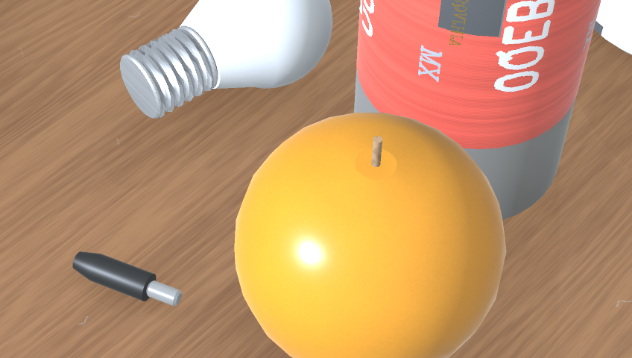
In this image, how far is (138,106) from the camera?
0.438 metres

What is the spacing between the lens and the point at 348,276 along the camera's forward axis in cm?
33.0

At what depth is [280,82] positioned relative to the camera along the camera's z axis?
1.461ft

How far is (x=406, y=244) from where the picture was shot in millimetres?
330

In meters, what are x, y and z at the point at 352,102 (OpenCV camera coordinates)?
(0.014, -0.029, 0.460)

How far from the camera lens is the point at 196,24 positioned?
43.0cm

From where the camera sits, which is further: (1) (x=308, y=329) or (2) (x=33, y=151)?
(2) (x=33, y=151)

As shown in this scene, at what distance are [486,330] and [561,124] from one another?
7.3 cm

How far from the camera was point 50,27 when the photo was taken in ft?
1.587

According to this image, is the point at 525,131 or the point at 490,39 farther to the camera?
the point at 525,131

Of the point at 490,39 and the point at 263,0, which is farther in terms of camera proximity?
the point at 263,0

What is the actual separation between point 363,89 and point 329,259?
0.308ft

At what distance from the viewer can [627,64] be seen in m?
0.476

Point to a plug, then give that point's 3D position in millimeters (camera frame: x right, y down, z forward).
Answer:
[124, 277], at (-62, 32, 394)

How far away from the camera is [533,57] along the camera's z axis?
0.364m

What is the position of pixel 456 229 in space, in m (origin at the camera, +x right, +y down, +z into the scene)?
(0.039, 0.014, 0.336)

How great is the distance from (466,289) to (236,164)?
0.127m

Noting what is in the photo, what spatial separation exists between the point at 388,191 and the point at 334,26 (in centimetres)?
16.6
